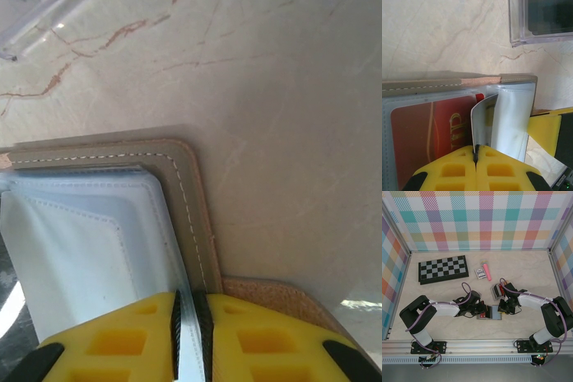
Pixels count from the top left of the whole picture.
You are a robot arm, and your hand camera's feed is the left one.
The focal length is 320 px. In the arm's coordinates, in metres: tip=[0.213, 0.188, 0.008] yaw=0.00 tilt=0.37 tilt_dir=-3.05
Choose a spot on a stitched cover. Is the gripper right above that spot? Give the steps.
Stitched cover: pixel (190, 193)
Going straight down, the gripper lands at: (191, 307)
Offset right in the picture: about -0.001 m
Offset up in the picture: about 0.037 m
Picture right, in the arm's axes = (cos(yaw), sin(yaw)) = (cos(0.00), sin(0.00)) = (1.000, 0.000)
Picture up, in the arm's axes = (-sin(yaw), cos(yaw)) = (0.000, 1.000)
Move = offset right * picture right + offset up * picture up = -0.001 * (1.000, 0.000) + 0.037 * (0.000, 1.000) = (-0.001, 0.037) m
New position = tip + move = (0.213, 0.188) + (-0.001, 0.037) = (0.212, 0.225) m
Length of the move = sqrt((-0.001)^2 + 0.037^2) = 0.037 m
Lined up (within 0.02 m)? 0.037 >= 0.02, so no
